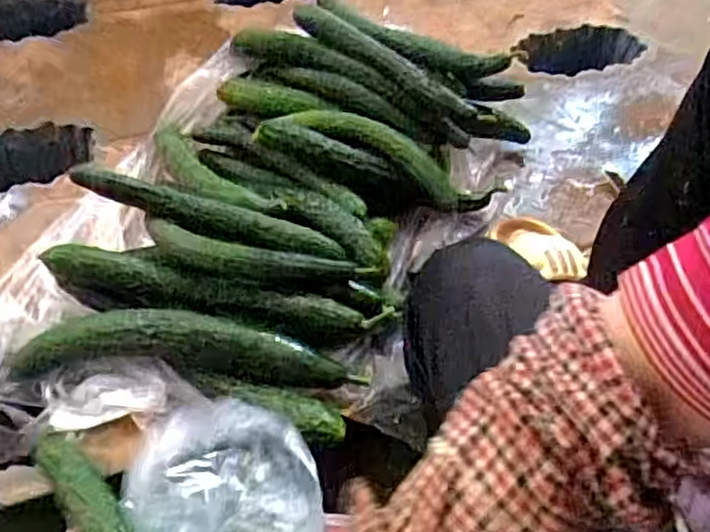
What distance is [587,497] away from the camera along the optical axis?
26.8 cm

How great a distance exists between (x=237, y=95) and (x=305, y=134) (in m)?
0.189

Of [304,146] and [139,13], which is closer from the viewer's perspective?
[304,146]

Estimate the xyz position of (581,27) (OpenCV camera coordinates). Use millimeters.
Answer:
(419, -441, 1157)

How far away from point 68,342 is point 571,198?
644mm

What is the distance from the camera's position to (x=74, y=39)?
1.223m

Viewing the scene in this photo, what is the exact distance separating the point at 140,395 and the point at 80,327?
0.090 metres

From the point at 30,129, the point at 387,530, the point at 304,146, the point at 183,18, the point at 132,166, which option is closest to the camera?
the point at 387,530

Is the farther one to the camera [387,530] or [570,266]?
[570,266]

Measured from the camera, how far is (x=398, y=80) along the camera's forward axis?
86.0cm

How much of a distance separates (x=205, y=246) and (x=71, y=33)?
0.745m

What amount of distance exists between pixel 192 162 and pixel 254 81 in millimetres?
157

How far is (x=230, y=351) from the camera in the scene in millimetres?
671

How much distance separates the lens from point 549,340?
289 mm

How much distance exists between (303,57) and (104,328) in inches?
18.22

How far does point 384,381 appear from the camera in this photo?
705 mm

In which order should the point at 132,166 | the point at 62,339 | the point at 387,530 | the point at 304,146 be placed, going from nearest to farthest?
1. the point at 387,530
2. the point at 62,339
3. the point at 304,146
4. the point at 132,166

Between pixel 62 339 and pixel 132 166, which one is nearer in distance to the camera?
pixel 62 339

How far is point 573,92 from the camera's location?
3.416 feet

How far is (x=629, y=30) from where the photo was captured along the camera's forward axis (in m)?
1.166

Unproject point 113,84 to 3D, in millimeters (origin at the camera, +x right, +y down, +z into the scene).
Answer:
(-419, -319, 1148)

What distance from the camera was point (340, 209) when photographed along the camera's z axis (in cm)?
77.9

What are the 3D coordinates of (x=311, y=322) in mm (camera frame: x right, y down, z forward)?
(-44, 57, 703)
